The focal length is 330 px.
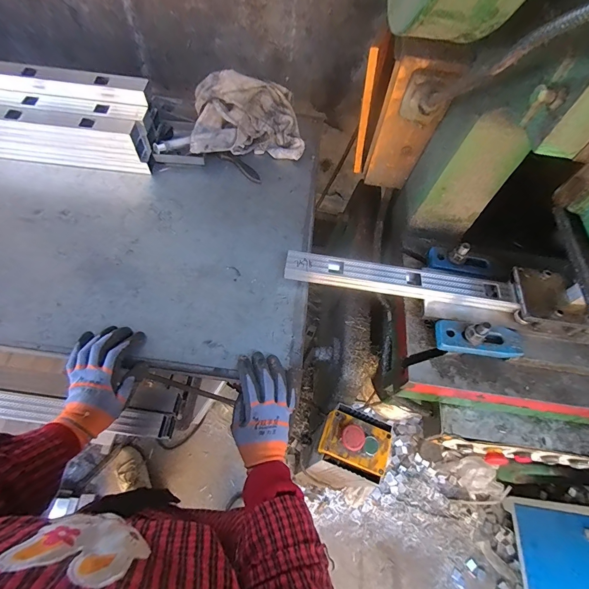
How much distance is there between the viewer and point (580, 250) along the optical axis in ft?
1.500

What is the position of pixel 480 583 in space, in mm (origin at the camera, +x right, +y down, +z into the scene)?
(614, 955, 1091)

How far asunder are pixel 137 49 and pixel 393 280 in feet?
4.560

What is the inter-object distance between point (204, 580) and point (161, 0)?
1.610 m

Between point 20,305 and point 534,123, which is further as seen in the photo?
point 20,305

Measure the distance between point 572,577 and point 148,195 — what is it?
145.0 cm

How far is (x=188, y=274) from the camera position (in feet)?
1.920

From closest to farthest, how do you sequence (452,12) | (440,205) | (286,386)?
(452,12) < (286,386) < (440,205)

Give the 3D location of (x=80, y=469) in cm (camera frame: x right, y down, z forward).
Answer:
(-76.1, 62.3, 117.2)

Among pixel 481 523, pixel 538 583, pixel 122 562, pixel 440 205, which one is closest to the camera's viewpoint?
pixel 122 562

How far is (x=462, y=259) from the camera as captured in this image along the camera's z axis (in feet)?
1.996

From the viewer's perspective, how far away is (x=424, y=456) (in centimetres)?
120.5

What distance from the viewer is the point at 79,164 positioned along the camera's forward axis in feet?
2.200

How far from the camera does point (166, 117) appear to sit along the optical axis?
71.6 cm

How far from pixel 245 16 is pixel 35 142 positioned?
0.911m

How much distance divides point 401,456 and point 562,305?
0.918 m

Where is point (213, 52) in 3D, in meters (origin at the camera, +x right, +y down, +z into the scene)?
(-0.313, -0.936, 1.274)

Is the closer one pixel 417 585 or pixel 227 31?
pixel 417 585

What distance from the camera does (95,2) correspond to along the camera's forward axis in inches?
46.28

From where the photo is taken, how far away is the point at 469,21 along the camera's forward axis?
0.377m

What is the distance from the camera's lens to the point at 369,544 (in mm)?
1128

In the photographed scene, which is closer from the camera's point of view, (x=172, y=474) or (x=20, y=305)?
(x=20, y=305)

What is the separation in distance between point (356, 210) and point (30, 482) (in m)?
0.932
